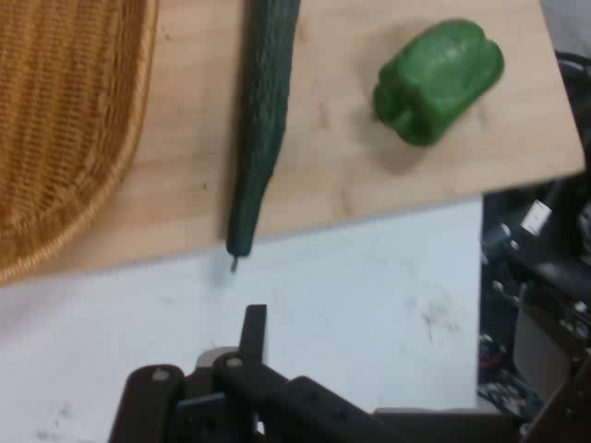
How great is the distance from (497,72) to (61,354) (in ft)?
1.22

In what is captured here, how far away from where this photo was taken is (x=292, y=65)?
44.3 cm

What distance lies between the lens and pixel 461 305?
420 mm

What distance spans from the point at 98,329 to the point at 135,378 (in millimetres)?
313

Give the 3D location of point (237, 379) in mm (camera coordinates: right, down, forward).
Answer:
(-12, 34, 120)

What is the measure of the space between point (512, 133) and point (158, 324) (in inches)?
12.12

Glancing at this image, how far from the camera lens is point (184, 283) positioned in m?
0.42

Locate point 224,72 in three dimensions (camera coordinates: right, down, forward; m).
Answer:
(-0.056, -0.117, 0.440)

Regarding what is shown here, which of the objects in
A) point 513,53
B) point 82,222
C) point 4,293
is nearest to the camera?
point 82,222

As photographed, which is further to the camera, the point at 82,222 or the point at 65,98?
the point at 65,98

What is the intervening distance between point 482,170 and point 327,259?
0.458 feet

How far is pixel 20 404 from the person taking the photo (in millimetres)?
400

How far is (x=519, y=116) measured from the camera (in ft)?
1.45

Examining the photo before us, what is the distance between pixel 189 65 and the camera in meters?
0.44

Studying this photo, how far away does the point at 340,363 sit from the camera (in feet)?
1.35

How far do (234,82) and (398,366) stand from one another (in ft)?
0.82

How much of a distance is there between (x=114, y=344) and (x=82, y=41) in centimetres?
23.2

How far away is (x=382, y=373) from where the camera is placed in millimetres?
410

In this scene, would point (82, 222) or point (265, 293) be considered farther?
point (265, 293)

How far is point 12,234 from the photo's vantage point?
41.1cm

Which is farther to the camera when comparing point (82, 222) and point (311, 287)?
point (311, 287)

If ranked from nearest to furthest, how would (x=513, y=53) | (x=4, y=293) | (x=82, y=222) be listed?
1. (x=82, y=222)
2. (x=4, y=293)
3. (x=513, y=53)

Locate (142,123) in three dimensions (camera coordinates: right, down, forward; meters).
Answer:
(-0.106, -0.068, 0.388)
